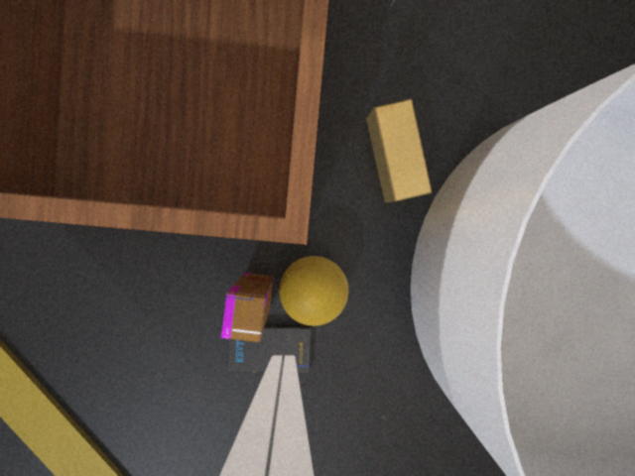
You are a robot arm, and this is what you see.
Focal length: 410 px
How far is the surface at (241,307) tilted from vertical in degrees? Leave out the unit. 90
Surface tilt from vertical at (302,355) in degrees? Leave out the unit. 90
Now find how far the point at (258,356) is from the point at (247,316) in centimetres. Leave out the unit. 7.1
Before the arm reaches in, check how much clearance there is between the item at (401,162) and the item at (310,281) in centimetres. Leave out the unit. 4.8
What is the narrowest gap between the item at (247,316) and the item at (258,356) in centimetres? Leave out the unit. 0.9
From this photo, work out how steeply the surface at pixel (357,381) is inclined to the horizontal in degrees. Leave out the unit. 0
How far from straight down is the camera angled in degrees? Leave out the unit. 4
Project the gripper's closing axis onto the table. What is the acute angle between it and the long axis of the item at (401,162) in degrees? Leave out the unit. 77
